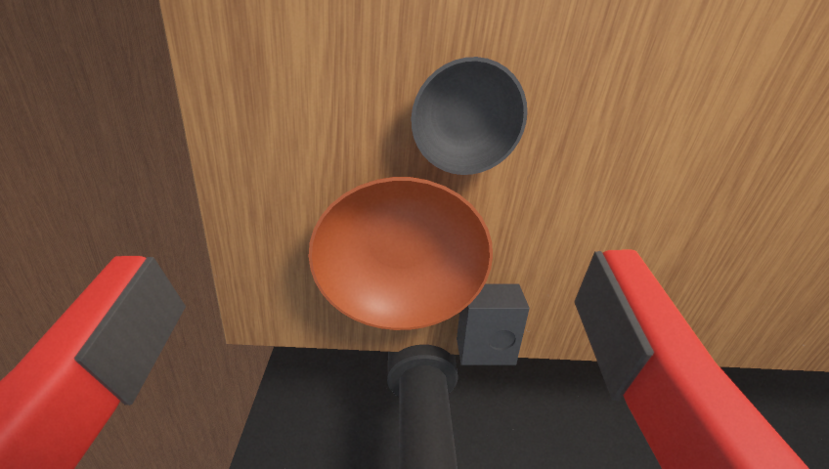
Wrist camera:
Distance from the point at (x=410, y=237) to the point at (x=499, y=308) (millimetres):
118
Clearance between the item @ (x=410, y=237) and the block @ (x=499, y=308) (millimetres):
6
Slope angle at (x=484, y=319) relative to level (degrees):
0
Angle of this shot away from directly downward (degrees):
31
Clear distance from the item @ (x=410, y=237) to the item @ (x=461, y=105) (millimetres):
12
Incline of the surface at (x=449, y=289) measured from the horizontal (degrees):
47
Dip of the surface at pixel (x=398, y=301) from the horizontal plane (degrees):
43
